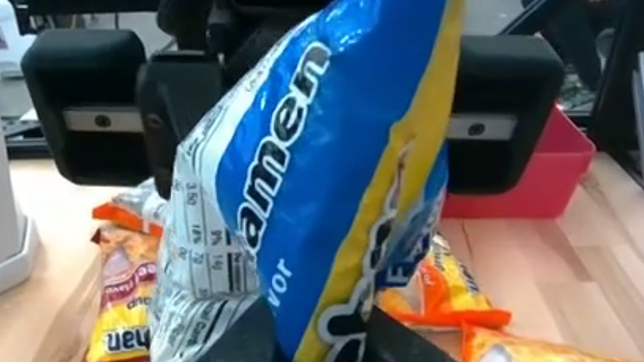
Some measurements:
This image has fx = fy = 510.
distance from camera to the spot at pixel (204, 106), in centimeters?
~16.1 cm.
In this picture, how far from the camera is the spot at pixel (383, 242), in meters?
~0.078 m.
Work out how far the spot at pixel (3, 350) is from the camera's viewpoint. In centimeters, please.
~33.7 cm.
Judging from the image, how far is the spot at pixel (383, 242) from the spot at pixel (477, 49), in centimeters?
~12.2 cm.
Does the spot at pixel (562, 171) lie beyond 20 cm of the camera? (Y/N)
Y.
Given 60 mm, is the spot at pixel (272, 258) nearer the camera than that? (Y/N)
N.
